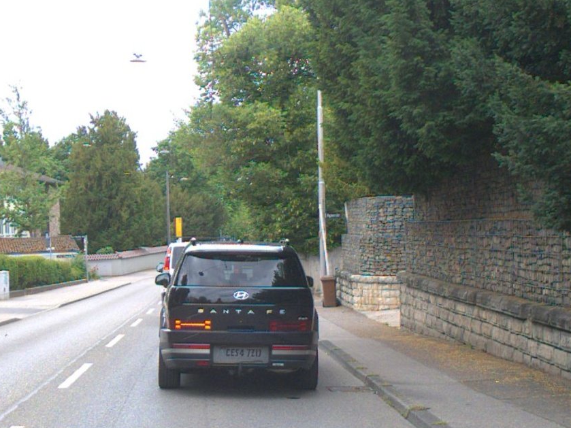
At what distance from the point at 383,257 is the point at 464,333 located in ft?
38.8

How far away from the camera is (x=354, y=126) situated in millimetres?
18186

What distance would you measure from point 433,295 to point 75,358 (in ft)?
22.2

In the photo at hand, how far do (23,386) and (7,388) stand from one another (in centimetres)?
19

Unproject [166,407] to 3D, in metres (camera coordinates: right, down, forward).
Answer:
(-1.23, 1.91, 11.25)

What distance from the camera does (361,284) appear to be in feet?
98.0

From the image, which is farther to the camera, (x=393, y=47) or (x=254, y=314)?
(x=393, y=47)

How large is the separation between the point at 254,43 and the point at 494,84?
1321 inches

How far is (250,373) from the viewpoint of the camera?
12561 millimetres

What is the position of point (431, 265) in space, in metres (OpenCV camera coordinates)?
(2.73, 0.93, 20.82)

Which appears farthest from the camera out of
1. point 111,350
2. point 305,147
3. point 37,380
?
point 305,147

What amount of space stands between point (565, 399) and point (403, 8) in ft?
17.0

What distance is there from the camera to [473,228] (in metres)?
17.5

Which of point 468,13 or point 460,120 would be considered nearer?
point 468,13

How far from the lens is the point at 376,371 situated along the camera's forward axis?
14.2 m

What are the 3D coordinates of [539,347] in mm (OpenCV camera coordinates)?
(3119, 1566, 13687)

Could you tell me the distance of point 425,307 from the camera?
2070 centimetres

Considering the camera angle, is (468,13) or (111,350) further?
(111,350)

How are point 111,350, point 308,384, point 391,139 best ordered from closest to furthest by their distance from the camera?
point 308,384 < point 391,139 < point 111,350

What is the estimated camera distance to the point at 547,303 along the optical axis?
44.5ft

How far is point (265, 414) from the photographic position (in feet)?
35.9

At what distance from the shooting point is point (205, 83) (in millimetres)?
44904

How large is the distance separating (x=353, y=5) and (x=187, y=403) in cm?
791
